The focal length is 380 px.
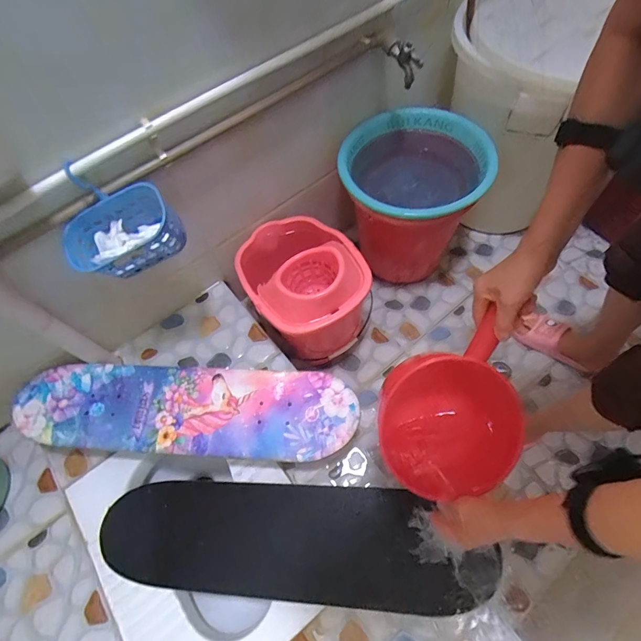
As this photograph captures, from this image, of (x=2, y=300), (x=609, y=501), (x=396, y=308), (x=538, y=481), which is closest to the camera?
(x=609, y=501)

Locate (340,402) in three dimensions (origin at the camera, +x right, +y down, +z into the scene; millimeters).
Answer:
(42, 177, 812)

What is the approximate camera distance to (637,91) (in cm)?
36.5

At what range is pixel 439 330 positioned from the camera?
1.144 metres

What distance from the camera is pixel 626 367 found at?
622 mm

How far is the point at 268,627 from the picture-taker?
28.09 inches

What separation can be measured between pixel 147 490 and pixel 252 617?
0.339m

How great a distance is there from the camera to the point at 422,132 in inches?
40.50

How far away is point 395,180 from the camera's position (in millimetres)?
1030

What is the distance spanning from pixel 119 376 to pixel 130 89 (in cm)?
61.1

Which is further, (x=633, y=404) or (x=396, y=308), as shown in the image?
(x=396, y=308)

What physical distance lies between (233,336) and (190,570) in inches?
21.06

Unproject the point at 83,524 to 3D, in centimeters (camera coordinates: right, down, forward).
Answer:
(-52.1, 44.8, 82.8)

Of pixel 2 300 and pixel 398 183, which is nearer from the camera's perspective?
pixel 2 300

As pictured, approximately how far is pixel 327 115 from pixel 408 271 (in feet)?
1.647

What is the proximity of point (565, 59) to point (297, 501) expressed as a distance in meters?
1.101

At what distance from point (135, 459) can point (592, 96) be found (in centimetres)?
103.1

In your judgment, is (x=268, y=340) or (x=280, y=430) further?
(x=268, y=340)

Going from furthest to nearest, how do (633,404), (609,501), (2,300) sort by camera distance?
(2,300), (633,404), (609,501)

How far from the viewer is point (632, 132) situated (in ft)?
1.240

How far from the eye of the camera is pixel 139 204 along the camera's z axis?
2.347 feet

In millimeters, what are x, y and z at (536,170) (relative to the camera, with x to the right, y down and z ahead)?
(699, -484, 1217)

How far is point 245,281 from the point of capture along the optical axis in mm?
941
